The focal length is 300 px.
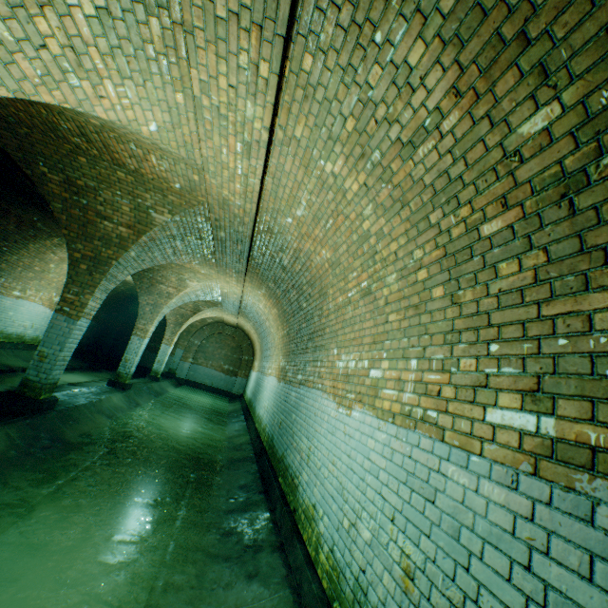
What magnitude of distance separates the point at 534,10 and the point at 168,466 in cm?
787

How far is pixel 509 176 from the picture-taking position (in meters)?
1.71

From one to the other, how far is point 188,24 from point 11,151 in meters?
4.99

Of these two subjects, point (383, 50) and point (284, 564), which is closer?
point (383, 50)

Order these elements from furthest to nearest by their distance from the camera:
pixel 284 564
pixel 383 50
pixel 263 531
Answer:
pixel 263 531 → pixel 284 564 → pixel 383 50

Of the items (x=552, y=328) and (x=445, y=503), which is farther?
(x=445, y=503)

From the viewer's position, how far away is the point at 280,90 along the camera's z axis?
9.31 ft

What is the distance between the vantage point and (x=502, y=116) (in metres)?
1.67

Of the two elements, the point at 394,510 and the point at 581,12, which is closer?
the point at 581,12

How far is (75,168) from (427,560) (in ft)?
22.9

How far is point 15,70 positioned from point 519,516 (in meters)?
4.66

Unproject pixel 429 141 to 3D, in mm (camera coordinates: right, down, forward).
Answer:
(886, -1147, 2141)

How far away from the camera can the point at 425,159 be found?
2234 millimetres

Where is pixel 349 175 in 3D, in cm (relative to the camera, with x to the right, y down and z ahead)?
(46, -130, 308)

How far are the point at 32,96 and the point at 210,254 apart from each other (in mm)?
5027

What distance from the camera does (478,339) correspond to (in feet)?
6.24

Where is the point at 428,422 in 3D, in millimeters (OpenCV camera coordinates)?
(883, 836, 2148)

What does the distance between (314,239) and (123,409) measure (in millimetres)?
8022

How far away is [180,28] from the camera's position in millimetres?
2541

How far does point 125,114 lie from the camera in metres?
3.35

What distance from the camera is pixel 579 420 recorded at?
1.27 metres

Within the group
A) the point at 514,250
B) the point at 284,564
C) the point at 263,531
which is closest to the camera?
the point at 514,250

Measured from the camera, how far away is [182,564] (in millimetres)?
3383
